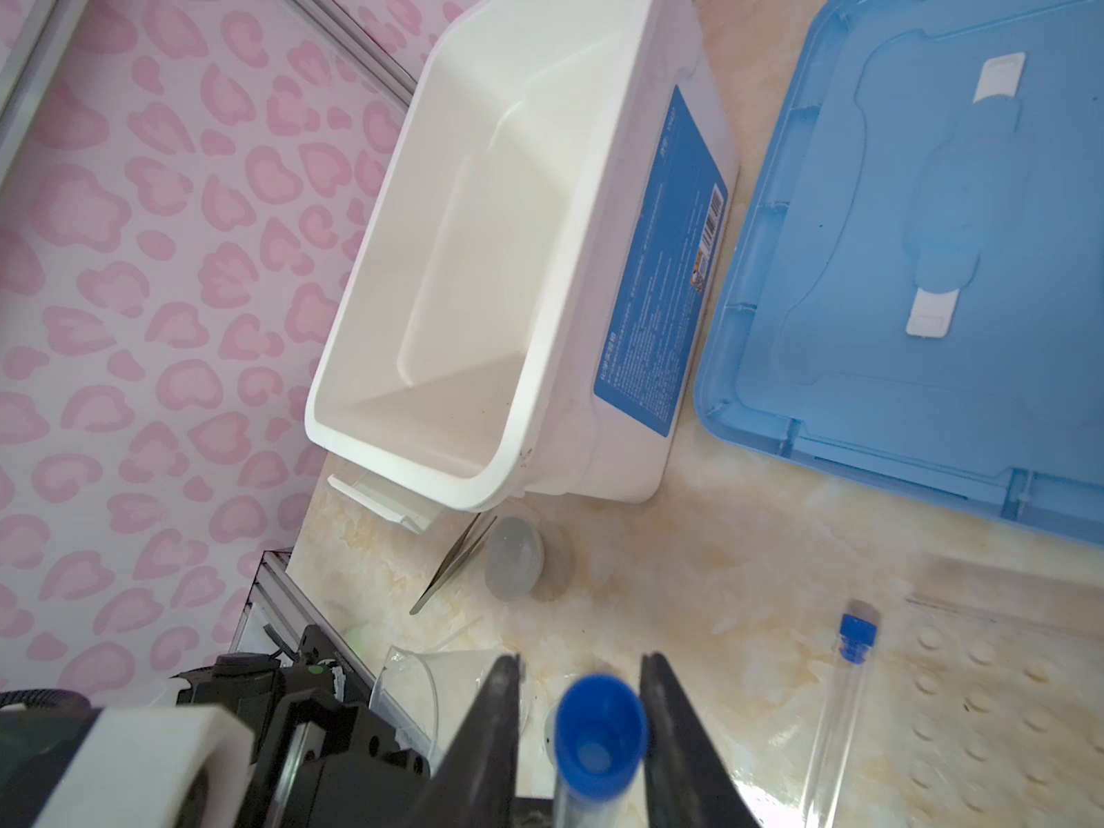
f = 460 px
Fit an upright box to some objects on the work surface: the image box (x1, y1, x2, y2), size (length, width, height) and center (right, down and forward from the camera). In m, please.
small gray cap: [484, 516, 544, 601], [0.059, 0.059, 0.018], [-0.029, 0.115, 0.396] m

